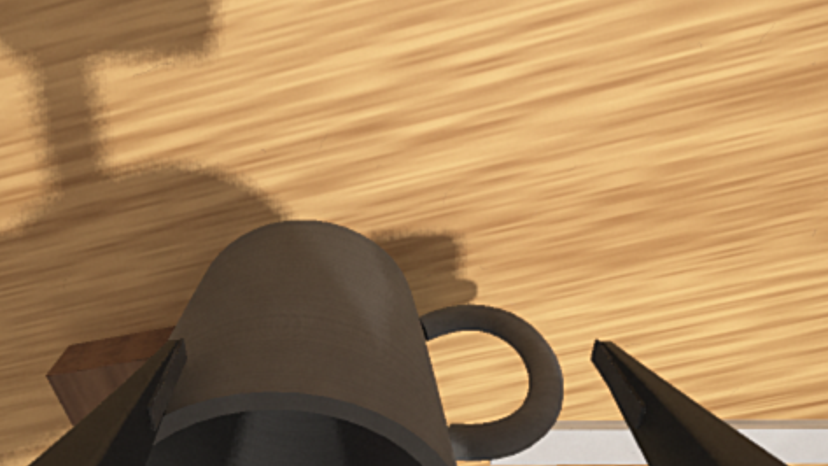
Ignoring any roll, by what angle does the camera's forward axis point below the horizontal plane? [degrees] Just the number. 67
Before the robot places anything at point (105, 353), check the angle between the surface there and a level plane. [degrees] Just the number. 90
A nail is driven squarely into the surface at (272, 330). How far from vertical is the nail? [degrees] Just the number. 90
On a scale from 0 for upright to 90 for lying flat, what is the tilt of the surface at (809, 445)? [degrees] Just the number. 90
